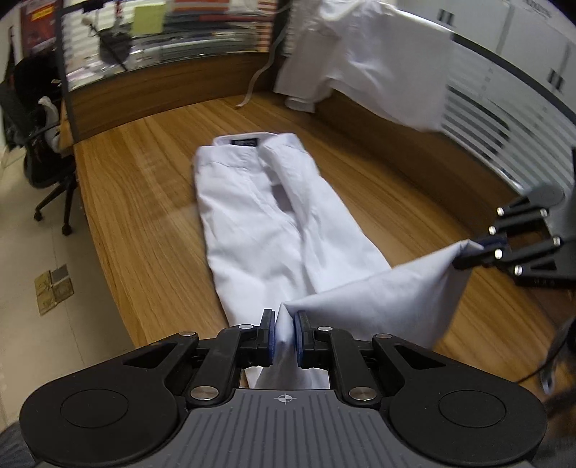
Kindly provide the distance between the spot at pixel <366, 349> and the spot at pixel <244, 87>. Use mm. Roughly 776 mm in a straight line.
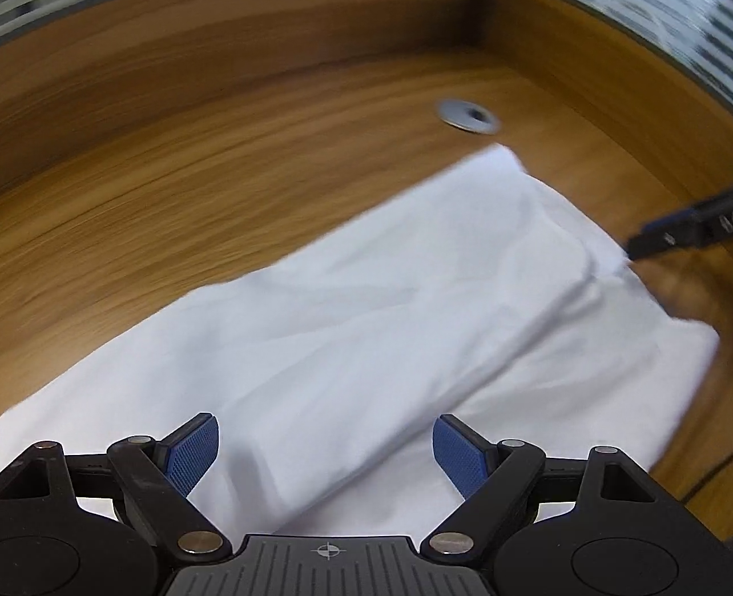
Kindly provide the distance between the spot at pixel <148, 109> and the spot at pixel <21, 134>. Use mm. Roughly 120 mm in a straight line.
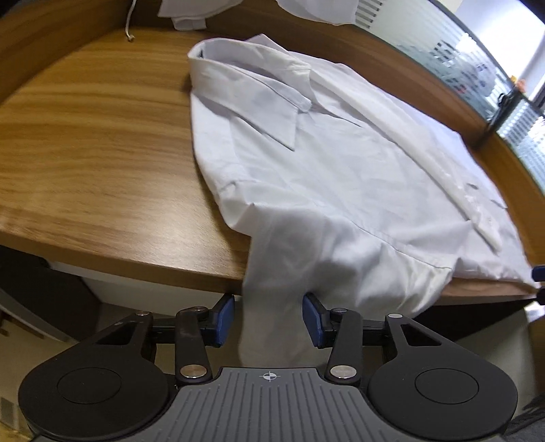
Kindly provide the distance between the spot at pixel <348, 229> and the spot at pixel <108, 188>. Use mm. Roughly 152 mm in a straight line.
